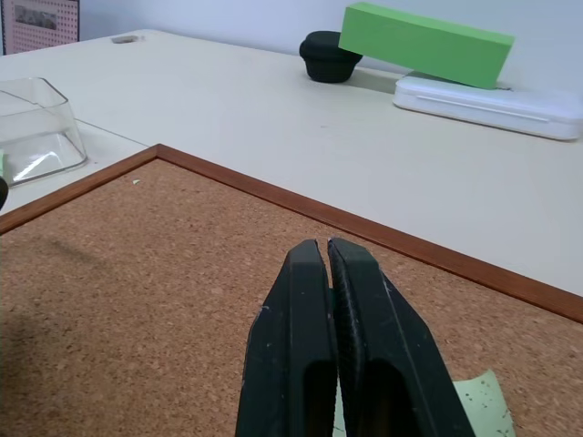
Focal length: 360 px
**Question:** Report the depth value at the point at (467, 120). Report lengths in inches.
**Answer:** 15.7 inches

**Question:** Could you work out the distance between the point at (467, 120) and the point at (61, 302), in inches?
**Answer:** 16.3 inches

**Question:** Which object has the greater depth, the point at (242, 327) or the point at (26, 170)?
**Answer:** the point at (26, 170)

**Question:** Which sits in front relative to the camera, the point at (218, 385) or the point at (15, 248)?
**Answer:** the point at (218, 385)

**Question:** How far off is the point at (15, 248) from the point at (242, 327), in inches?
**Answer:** 5.8 inches

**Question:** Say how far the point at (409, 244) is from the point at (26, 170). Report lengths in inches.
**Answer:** 11.8 inches

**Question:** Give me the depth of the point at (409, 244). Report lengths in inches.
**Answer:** 8.4 inches

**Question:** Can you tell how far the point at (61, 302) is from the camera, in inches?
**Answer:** 6.9 inches

